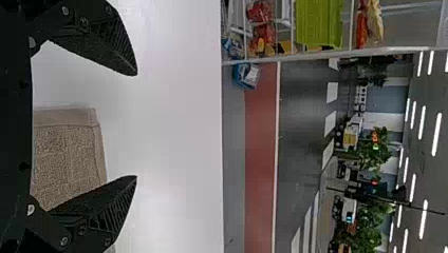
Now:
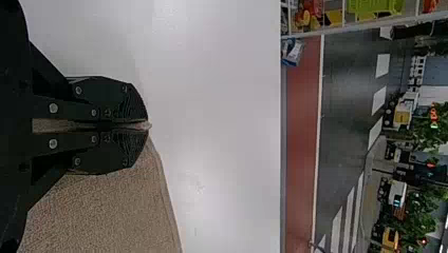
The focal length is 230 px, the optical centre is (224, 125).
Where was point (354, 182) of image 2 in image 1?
[311, 202]
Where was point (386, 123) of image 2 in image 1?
[337, 145]
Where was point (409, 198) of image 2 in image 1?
[359, 214]
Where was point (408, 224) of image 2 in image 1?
[359, 238]
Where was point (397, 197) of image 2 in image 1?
[349, 214]
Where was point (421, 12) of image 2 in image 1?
[353, 47]
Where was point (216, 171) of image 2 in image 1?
[146, 192]
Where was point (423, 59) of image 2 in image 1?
[364, 89]
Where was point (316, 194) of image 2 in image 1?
[275, 214]
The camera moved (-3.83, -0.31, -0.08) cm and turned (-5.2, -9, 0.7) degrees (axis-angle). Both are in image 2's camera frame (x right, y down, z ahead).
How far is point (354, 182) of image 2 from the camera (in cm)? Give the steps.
Same point in image 1: (311, 202)
Lens distortion: small
With the camera's turn undone = (311, 202) rotated by (5.2, 9, -0.7) degrees = (353, 183)
Disparity in x = 353 - 354 = -1 px, too small to triangulate
Depth: about 503.1 cm
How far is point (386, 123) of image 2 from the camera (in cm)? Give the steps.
Same point in image 1: (337, 145)
Lens distortion: small
With the camera's turn undone = (337, 145) rotated by (5.2, 9, -0.7) degrees = (386, 123)
Disparity in x = 386 - 386 = 0 px, too small to triangulate
Depth: about 740.4 cm
